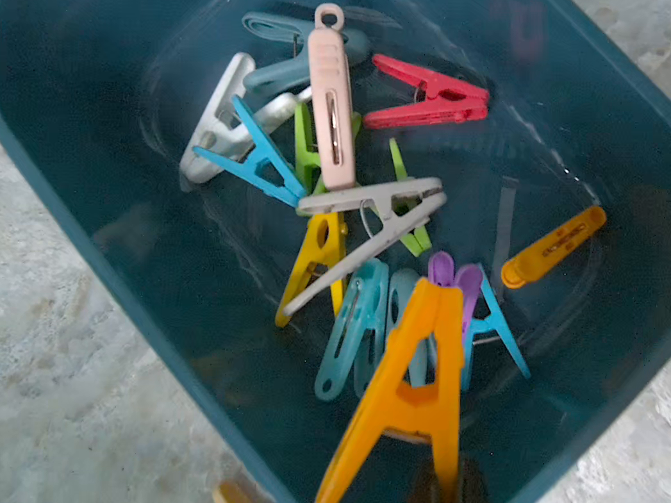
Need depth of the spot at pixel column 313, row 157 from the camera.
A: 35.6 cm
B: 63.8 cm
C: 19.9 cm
C
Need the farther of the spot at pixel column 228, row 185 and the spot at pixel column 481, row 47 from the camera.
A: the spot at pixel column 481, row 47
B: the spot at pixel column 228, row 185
B
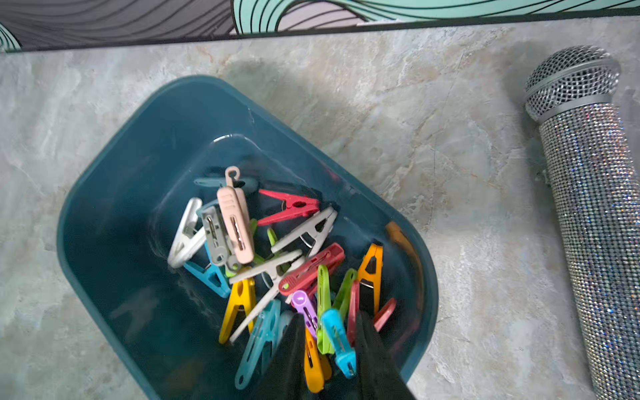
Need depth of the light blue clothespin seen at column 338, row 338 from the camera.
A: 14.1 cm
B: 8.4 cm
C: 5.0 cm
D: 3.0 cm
A
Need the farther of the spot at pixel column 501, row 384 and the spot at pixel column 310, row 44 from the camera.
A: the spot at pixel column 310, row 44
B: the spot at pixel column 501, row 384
A
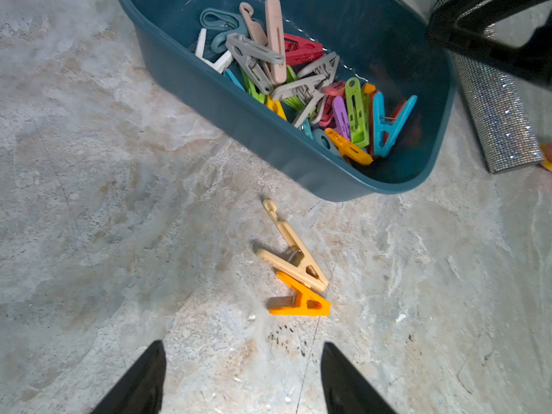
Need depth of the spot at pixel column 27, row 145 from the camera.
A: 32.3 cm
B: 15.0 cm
B
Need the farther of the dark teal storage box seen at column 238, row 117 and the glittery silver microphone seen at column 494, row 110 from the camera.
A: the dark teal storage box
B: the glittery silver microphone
B
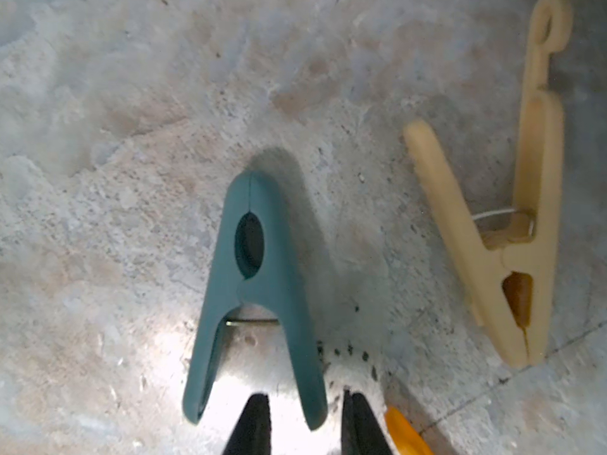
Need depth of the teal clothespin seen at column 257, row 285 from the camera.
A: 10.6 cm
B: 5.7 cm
A
